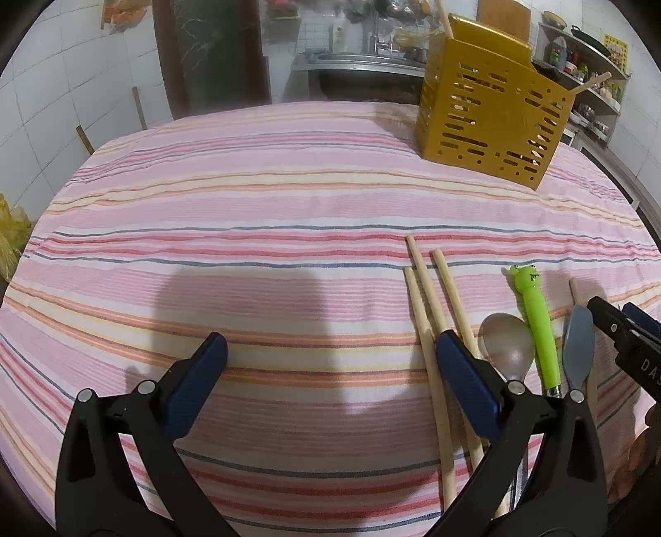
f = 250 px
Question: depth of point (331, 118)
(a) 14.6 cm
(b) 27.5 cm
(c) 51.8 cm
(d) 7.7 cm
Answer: b

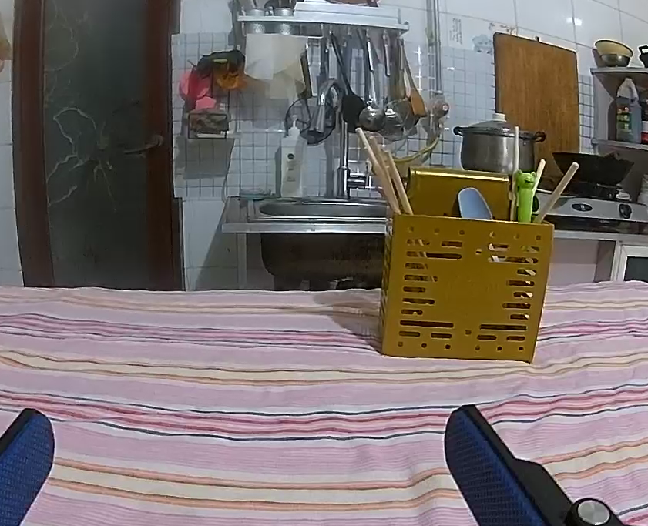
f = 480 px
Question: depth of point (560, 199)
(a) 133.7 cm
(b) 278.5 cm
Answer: a

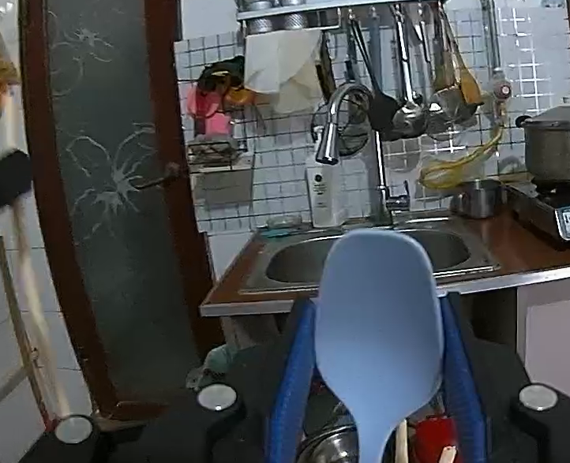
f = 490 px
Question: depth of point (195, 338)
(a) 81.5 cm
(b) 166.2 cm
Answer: b

